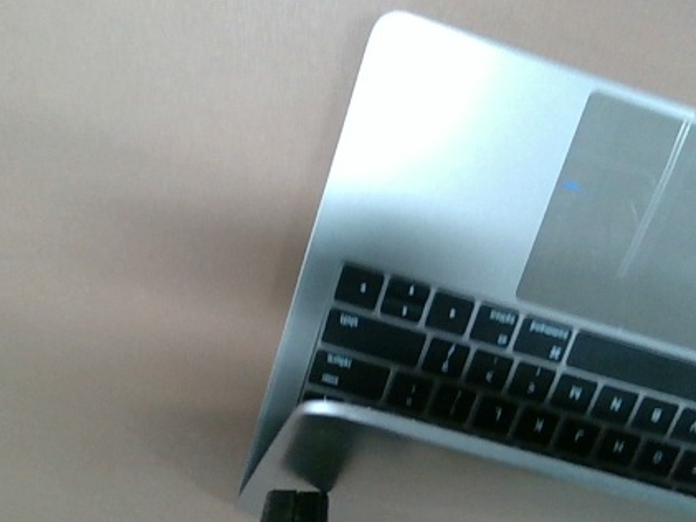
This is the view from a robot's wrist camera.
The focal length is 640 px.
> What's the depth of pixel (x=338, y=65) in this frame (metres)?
It's 0.241 m away.
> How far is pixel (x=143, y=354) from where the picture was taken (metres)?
0.262 m or so.
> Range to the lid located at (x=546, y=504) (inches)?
It's about 7.2 in away.
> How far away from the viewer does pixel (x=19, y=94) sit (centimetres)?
It's about 23.8 cm away.
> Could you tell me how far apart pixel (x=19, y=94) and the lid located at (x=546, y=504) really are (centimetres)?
Best guess: 23.0 cm.
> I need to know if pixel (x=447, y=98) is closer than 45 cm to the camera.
yep
